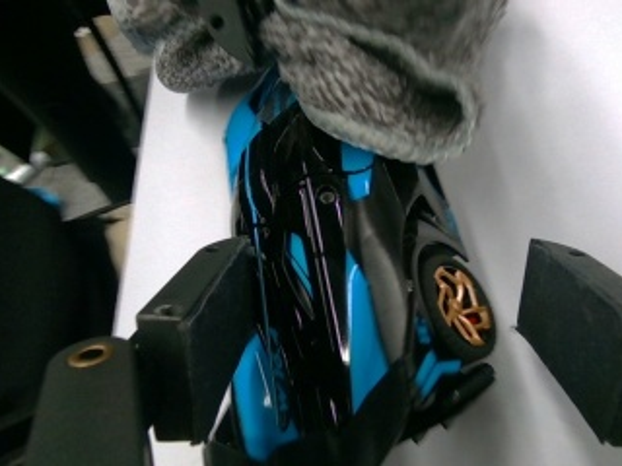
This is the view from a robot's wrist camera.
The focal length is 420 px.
From where this photo was taken, how far away is pixel (197, 410) in mm? Format: JSON -> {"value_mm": 67}
which one is more distant pixel (533, 268) or pixel (34, 323)
Format: JSON -> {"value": "pixel (34, 323)"}
What's the camera-distance offset of pixel (523, 134) beyond pixel (308, 290) in mm? Format: JSON -> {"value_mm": 68}
